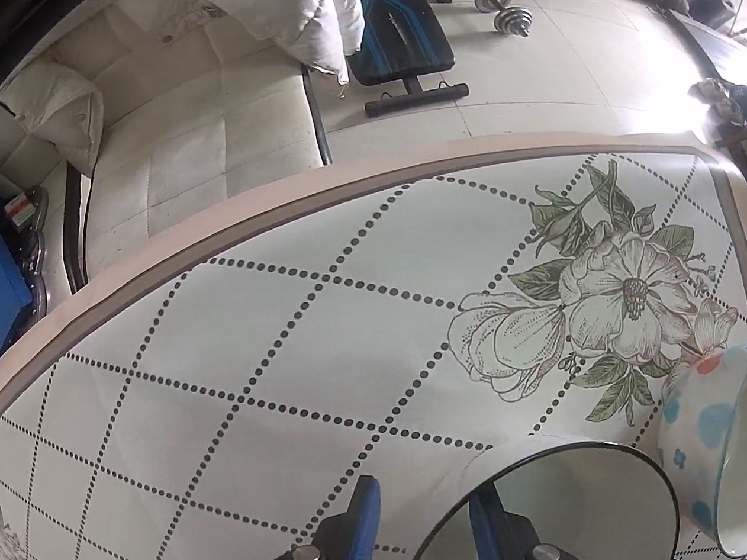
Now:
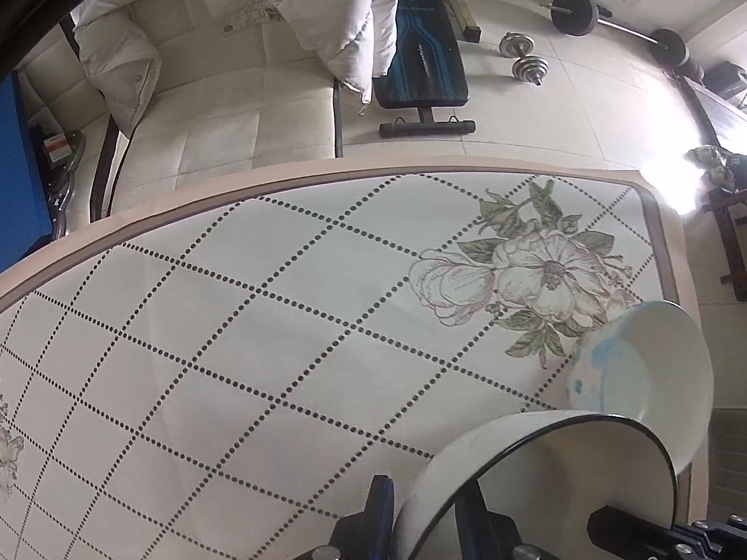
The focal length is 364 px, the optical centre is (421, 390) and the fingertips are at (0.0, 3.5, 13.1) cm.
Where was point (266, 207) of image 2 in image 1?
[224, 272]
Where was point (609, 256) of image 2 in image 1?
[692, 256]
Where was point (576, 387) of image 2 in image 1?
[676, 458]
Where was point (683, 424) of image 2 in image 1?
out of view
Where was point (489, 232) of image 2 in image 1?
[550, 252]
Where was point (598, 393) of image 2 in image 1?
[710, 475]
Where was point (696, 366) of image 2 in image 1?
out of view
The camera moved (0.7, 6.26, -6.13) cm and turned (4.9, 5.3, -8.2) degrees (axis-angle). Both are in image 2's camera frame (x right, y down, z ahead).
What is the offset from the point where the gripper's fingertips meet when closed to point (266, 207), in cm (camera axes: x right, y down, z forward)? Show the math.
In image 1: (224, 272)
Lens distortion: too large to triangulate
Depth ~ 19.1 cm
Right of the camera ~ -9.6 cm
Down from the camera ~ -11.4 cm
From the fingertips = (right, down, depth) - fingertips = (-9.6, -11.4, 19.1) - (0.0, 3.5, 13.1) = (-9.6, -14.9, 6.0) cm
Between the fingers? no
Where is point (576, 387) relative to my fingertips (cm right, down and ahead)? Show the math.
In image 1: (676, 458)
Lens distortion: too large to triangulate
Depth ~ 20.7 cm
Right of the camera ~ 9.4 cm
Down from the camera ~ -0.2 cm
From the fingertips = (right, down, depth) - fingertips = (9.4, -0.2, 20.7) - (0.0, 3.5, 13.1) = (9.4, -3.7, 7.6) cm
Between the fingers? no
